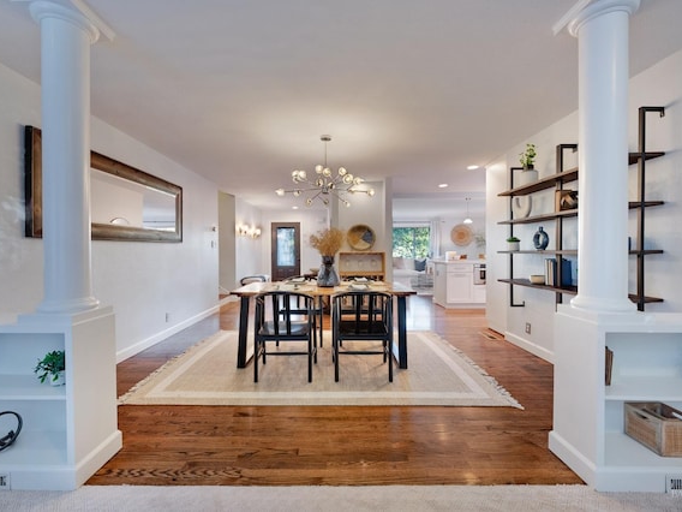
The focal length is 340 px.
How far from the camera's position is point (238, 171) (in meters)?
5.16

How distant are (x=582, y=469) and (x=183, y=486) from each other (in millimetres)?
1962

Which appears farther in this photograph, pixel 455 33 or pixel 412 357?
pixel 412 357

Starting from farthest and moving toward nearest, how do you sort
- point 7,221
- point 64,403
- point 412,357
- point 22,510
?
point 412,357 → point 7,221 → point 64,403 → point 22,510

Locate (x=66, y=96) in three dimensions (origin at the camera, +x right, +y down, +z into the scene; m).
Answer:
(-1.37, -0.80, 1.63)

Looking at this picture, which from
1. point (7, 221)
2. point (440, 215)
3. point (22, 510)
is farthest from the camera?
point (440, 215)

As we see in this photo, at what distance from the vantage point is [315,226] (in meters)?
10.9

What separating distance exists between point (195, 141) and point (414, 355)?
3.34m

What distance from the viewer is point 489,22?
183 centimetres

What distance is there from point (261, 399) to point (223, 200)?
6.25 metres

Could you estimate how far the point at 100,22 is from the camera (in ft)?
5.68

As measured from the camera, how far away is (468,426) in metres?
2.19

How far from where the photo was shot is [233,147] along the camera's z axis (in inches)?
154

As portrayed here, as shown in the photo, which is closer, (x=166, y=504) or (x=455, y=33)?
(x=166, y=504)

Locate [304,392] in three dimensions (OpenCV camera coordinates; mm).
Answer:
(-291, 1070, 2630)

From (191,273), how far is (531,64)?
4.80 meters

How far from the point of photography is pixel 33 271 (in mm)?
2371

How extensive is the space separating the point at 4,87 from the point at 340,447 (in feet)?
10.5

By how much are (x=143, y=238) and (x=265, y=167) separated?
1996mm

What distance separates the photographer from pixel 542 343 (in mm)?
3576

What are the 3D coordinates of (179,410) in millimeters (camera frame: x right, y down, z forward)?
(-1142, 1088, 2330)

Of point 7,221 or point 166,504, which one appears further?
point 7,221

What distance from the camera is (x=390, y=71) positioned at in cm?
229
